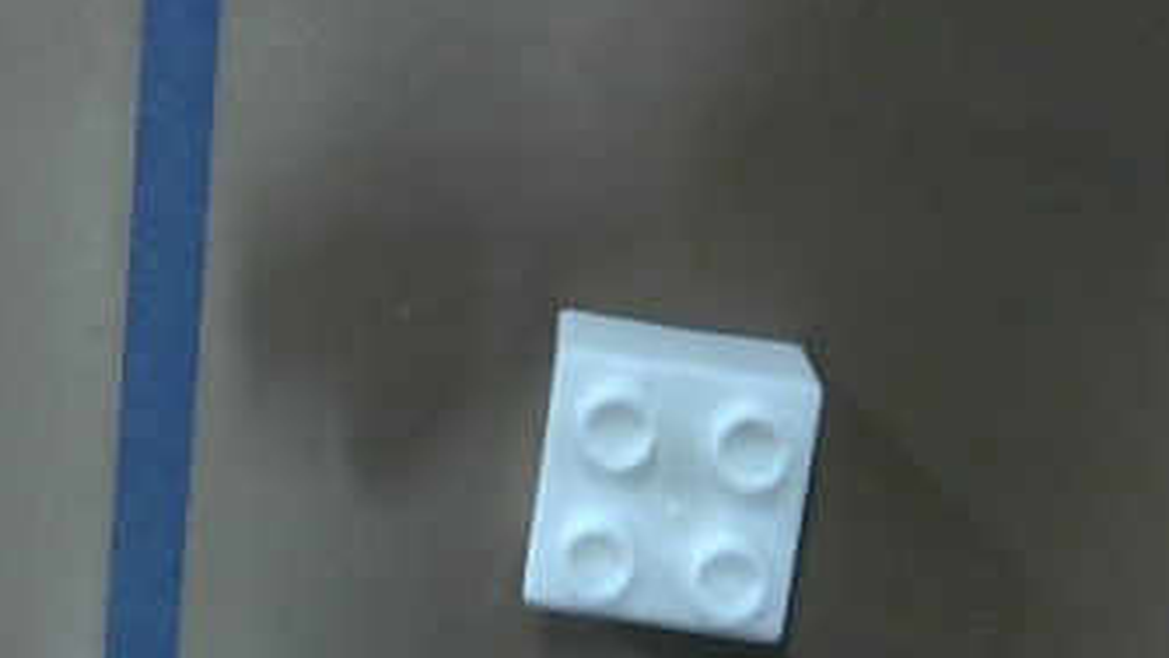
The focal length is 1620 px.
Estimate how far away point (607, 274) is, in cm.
20.8
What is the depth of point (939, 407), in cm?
20.8
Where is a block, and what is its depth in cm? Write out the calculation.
Pixel: (677, 456)
Endpoints: (650, 626), (694, 335)
Size in pixels = sqrt((694 - 650)^2 + (626 - 335)^2) = 294 px
Actual size: about 3.5 cm
Distance = focal length * actual size / size in pixels = 1620 * 3.5 / 294 = 19.3 cm
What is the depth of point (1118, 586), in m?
0.21
